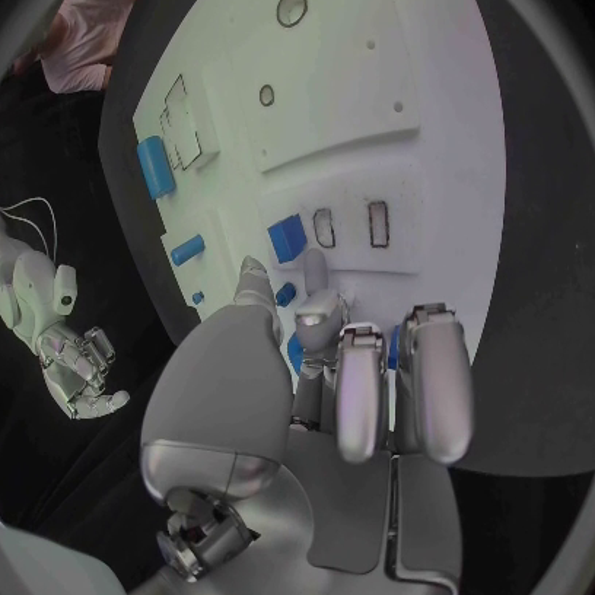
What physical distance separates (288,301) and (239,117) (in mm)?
135

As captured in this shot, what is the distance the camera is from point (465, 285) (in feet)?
0.339

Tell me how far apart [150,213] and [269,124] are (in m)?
0.284

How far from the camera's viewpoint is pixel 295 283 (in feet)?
0.596

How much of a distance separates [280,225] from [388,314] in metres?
0.095

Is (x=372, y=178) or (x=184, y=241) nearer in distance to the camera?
(x=372, y=178)

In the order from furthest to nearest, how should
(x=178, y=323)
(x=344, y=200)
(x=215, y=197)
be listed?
1. (x=178, y=323)
2. (x=215, y=197)
3. (x=344, y=200)

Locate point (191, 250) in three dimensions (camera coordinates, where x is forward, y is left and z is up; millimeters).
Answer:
(200, 116, 43)

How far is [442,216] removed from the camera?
0.319 ft

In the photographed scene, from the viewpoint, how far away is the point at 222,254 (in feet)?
0.674

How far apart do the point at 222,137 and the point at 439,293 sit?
0.656 feet

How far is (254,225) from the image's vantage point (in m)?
0.175

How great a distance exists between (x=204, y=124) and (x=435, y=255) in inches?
7.87

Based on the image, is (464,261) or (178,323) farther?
(178,323)

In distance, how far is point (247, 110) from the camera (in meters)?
0.123

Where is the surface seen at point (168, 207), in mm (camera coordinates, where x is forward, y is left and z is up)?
(238, 181, 105)

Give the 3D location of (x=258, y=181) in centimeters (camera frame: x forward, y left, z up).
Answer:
(15.3, 3.1, 7.7)

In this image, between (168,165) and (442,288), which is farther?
(168,165)

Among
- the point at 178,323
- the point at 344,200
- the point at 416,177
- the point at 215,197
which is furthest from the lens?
the point at 178,323

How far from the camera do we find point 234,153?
6.01 inches

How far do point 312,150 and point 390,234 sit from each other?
0.208 ft

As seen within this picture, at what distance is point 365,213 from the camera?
4.62 inches

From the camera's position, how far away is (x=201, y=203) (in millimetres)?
199
